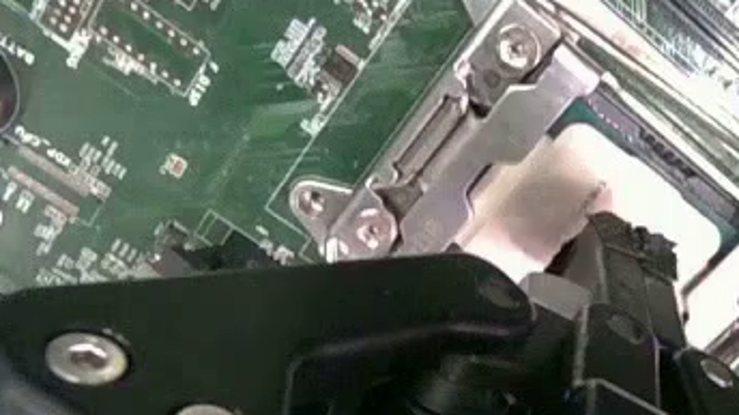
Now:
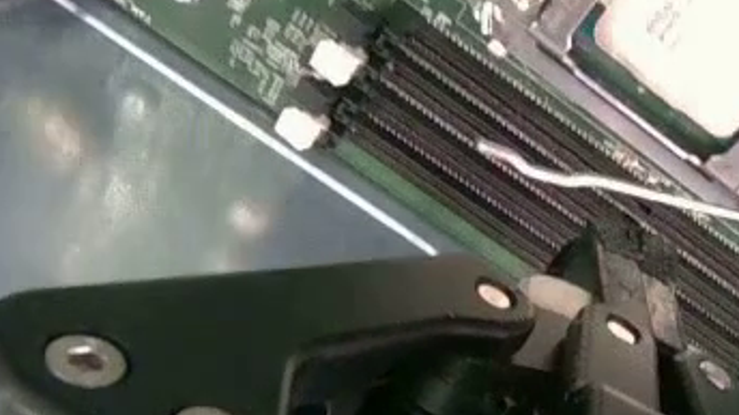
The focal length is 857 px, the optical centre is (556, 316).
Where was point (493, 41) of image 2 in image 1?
hidden
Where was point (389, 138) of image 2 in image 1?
hidden
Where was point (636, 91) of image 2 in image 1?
hidden
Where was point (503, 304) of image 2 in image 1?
on the gripper
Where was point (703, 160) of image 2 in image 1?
hidden
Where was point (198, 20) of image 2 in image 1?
out of view
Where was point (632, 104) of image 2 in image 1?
hidden
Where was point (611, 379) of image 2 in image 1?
on the gripper
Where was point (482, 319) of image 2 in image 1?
on the gripper
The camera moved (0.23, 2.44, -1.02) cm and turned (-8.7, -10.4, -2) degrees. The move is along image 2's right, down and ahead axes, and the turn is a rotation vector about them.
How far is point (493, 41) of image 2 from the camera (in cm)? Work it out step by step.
Same point in image 1: hidden, so can't triangulate
Depth ≈ 18.8 cm
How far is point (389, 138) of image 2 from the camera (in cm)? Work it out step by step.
Same point in image 1: hidden, so can't triangulate
Depth ≈ 20.8 cm
